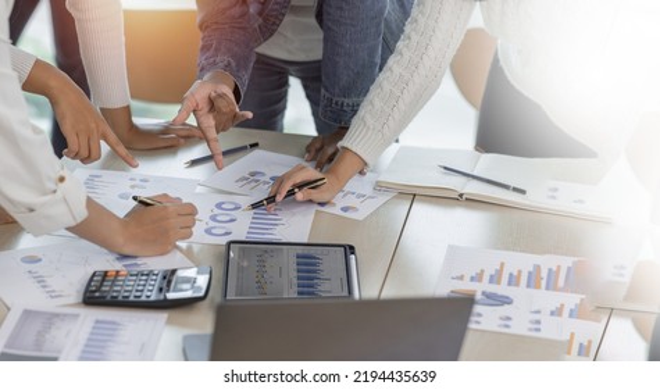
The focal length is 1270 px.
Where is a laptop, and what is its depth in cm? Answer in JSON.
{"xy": [341, 328], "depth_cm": 149.9}
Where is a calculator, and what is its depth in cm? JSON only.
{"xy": [147, 286], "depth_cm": 177.6}
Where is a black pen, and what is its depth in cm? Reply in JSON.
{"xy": [487, 181], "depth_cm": 215.5}
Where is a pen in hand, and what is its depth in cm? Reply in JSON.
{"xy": [288, 193], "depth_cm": 207.0}
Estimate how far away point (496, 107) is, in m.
2.774
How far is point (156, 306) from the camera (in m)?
1.749
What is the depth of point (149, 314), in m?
1.743
